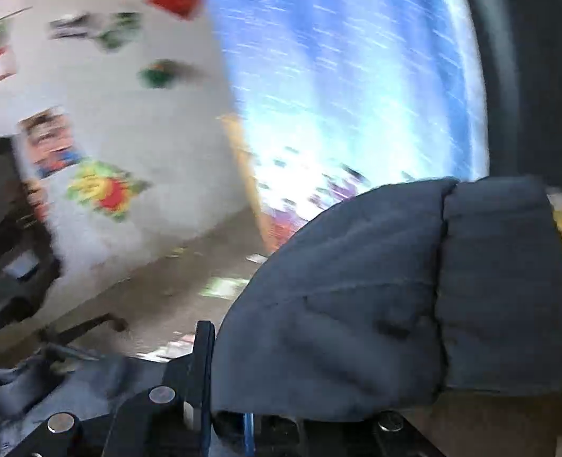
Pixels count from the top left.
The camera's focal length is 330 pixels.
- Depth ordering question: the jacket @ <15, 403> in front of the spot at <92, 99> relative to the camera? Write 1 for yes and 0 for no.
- 1
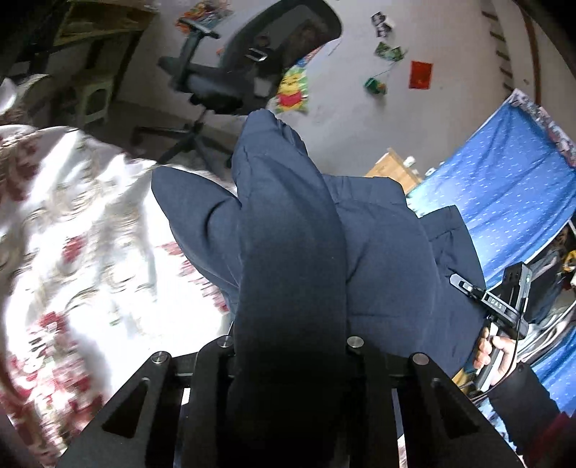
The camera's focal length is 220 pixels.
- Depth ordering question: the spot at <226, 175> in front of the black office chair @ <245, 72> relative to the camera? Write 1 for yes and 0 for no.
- 0
